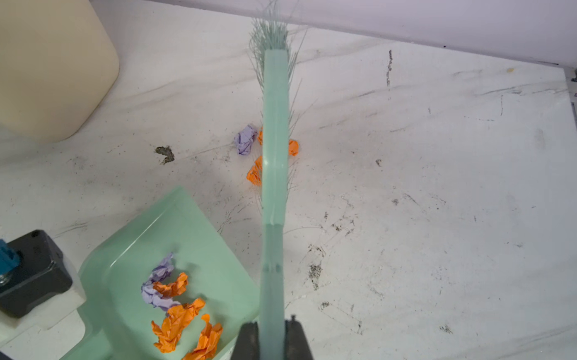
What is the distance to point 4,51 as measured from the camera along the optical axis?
26.2cm

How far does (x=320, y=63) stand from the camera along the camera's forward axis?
462 mm

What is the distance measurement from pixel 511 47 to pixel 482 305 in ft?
1.336

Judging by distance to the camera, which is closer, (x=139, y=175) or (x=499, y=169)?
(x=139, y=175)

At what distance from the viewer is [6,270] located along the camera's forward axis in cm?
13.5

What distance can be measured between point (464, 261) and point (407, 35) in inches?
14.31

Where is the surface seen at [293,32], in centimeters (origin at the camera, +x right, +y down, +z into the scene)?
(0.7, -24.0, 48.3)

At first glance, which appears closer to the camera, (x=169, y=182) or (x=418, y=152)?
(x=169, y=182)

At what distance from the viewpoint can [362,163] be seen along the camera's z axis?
1.319 feet

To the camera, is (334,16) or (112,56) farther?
(334,16)

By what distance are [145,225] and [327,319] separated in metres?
0.224

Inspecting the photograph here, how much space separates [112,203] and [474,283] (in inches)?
18.40

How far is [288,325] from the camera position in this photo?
0.292ft

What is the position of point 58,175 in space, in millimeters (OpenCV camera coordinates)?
(-322, -6, 367)

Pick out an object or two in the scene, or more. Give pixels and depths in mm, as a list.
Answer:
- green dustpan [116, 272]: 269 mm

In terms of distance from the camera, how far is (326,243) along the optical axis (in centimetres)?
35.9

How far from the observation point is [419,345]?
32.6cm

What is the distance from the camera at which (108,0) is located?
48.9 centimetres
